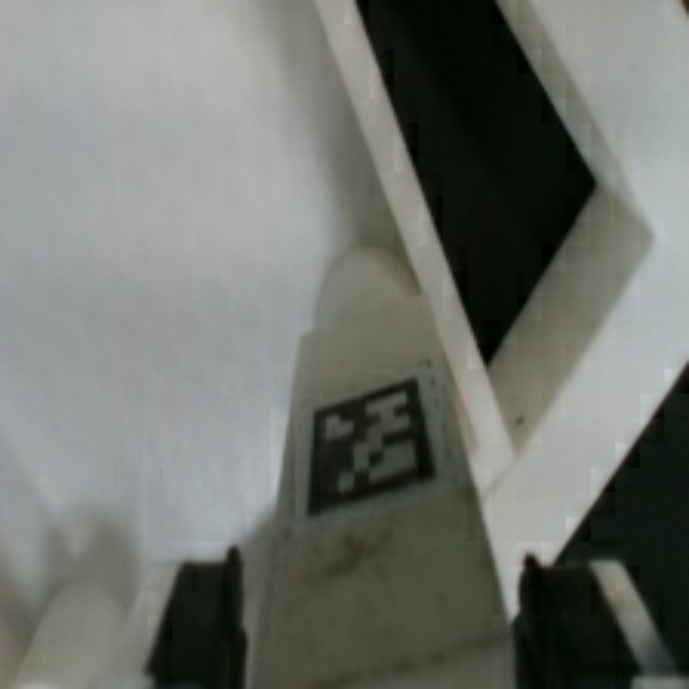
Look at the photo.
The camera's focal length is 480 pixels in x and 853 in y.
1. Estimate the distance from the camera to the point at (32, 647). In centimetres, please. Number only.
14.0
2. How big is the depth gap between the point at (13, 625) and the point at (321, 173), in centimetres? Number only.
2.3
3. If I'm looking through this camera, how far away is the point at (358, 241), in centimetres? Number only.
13.3
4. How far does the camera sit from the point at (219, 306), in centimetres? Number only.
14.0
